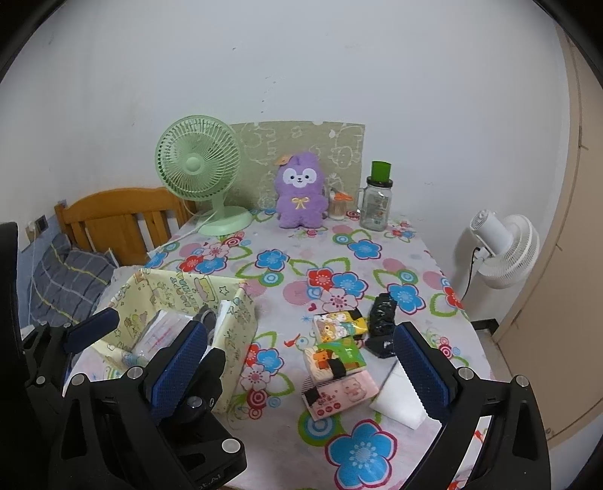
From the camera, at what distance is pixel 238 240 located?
1.888ft

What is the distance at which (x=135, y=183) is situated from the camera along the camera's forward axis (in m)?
0.691

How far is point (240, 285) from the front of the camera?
0.286m

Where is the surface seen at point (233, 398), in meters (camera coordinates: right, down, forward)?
(-0.085, 0.178, 0.249)

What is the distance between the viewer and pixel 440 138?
0.566 m

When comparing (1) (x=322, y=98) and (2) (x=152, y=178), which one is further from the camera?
(2) (x=152, y=178)

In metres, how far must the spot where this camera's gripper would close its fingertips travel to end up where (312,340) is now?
0.218

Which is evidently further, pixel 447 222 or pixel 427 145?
pixel 447 222

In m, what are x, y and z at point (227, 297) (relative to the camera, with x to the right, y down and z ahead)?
(-0.100, 0.053, 0.308)

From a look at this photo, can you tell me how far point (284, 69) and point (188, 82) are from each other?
30.2 cm

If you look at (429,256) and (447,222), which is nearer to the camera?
(429,256)

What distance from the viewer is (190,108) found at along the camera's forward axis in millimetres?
555

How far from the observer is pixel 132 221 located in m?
0.754

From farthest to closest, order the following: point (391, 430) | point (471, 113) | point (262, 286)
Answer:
1. point (471, 113)
2. point (262, 286)
3. point (391, 430)

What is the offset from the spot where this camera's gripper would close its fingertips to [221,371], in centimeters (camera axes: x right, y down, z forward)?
(-4.4, 2.6, -1.7)

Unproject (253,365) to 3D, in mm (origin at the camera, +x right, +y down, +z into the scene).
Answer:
(-64, 147, 293)

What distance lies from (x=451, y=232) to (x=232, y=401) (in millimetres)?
877

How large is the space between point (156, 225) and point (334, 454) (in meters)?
0.887

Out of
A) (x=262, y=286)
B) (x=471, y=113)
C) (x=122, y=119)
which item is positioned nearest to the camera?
(x=262, y=286)

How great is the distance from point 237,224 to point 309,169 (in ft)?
0.820

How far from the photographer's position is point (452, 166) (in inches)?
24.03

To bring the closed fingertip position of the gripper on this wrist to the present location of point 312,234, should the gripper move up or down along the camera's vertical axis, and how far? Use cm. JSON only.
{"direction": "up", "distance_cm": 9.9}

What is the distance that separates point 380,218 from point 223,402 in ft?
1.778

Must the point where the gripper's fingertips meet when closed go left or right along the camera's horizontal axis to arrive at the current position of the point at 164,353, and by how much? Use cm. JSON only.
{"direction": "left", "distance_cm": 5.7}

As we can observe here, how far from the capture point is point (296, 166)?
2.007ft

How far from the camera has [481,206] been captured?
670 millimetres

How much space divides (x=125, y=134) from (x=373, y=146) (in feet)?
2.844
